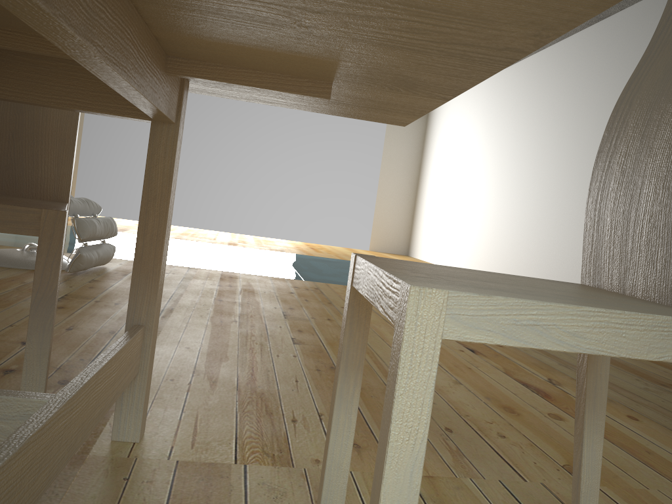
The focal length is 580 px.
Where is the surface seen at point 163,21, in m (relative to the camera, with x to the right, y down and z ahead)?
(-0.23, -0.28, 0.77)

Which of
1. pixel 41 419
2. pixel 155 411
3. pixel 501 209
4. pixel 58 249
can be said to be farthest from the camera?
pixel 501 209

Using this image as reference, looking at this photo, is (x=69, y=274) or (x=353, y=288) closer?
(x=353, y=288)

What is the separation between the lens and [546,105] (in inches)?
224

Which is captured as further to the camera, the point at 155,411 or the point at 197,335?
the point at 197,335

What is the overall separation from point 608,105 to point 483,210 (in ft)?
7.56

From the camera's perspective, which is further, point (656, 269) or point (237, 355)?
point (237, 355)

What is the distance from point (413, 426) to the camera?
577 mm

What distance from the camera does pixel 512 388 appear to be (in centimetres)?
195

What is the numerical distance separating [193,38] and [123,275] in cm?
265

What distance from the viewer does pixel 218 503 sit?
957 mm

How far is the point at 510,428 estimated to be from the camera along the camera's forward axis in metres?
1.54

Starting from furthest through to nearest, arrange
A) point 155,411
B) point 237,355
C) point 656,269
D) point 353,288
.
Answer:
point 237,355, point 155,411, point 353,288, point 656,269

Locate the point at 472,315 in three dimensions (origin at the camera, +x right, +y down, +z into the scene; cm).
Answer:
(14, 8, 58)

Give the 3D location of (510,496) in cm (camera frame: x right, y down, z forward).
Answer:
(34, 51, 113)

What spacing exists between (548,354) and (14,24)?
244 cm

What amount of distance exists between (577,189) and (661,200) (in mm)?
4501

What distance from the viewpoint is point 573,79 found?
5.27 meters

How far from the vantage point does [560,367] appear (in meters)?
2.40

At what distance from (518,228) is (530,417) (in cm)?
451

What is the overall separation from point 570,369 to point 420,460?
2037 millimetres

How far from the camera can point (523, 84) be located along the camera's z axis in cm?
624

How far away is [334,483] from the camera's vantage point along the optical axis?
95 centimetres
